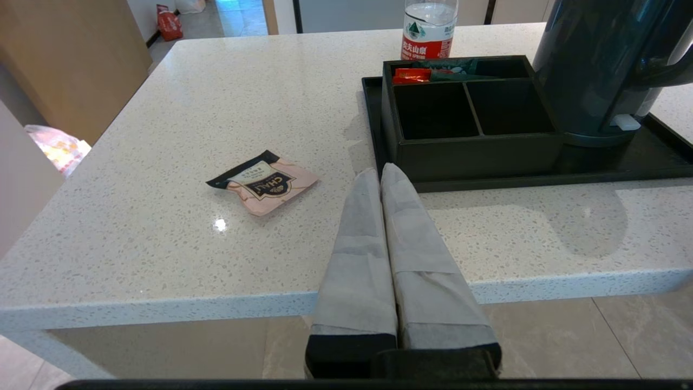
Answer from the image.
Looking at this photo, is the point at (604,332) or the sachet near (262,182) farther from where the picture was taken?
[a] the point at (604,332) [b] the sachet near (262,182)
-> a
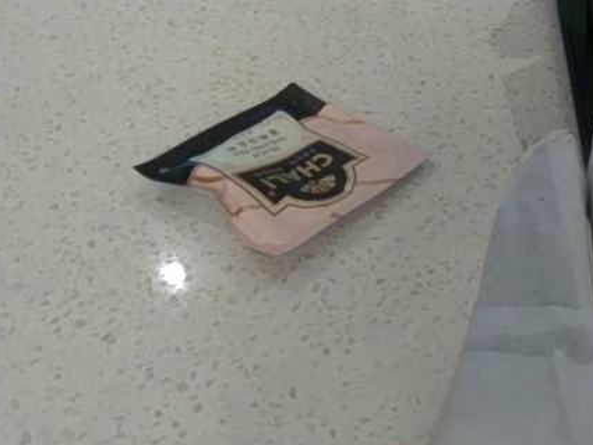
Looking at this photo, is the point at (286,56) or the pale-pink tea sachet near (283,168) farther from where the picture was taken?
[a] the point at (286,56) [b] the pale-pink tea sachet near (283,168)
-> a
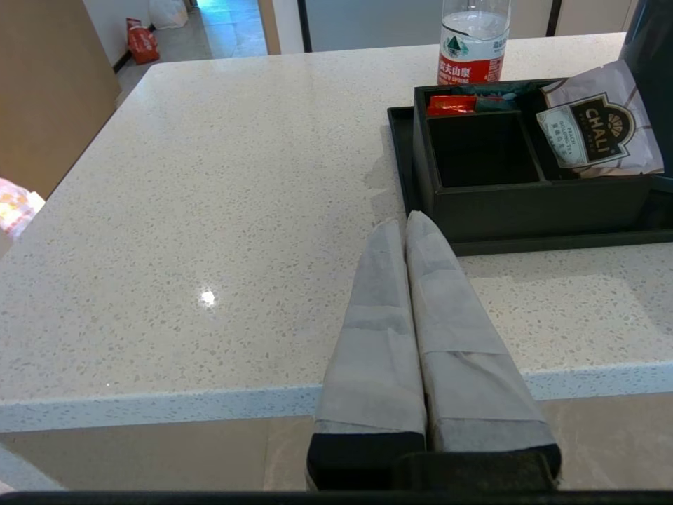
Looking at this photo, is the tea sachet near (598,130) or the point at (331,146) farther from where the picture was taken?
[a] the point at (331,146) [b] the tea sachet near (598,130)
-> a
